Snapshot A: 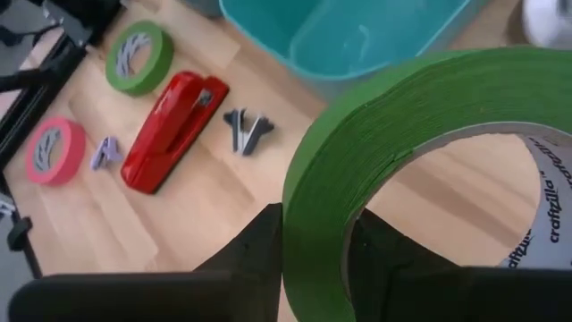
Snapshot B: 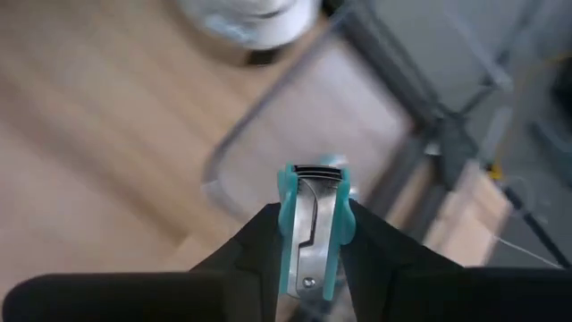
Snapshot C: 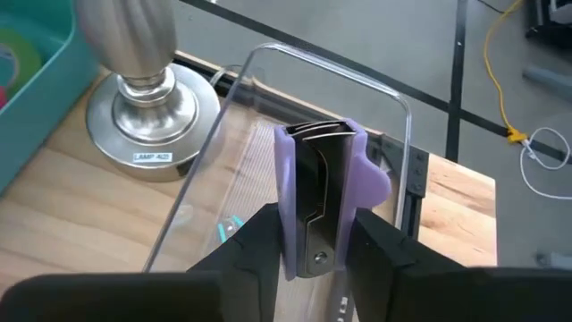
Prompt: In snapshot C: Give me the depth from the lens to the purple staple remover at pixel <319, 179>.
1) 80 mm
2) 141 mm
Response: 1) 80 mm

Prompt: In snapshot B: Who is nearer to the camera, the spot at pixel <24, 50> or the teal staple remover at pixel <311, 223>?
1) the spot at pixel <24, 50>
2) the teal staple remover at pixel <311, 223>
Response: 2) the teal staple remover at pixel <311, 223>

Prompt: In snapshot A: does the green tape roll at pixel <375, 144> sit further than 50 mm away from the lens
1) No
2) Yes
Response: 2) Yes

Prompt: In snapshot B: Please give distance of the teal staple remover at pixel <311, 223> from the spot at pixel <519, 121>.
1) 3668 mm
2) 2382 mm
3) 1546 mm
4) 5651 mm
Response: 2) 2382 mm

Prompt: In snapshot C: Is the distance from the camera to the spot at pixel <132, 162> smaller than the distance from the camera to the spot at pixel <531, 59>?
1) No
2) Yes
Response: 2) Yes

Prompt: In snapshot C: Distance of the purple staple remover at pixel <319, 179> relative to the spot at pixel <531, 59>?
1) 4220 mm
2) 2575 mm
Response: 2) 2575 mm

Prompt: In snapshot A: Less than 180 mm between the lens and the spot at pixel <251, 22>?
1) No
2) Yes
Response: 1) No

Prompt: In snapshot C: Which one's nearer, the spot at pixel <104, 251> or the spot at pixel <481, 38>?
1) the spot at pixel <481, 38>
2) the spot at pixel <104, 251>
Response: 2) the spot at pixel <104, 251>

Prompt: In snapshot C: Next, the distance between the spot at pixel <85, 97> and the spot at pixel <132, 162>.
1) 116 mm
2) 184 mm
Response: 1) 116 mm

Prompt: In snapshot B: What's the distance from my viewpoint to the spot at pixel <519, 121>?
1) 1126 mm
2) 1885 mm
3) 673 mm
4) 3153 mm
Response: 2) 1885 mm

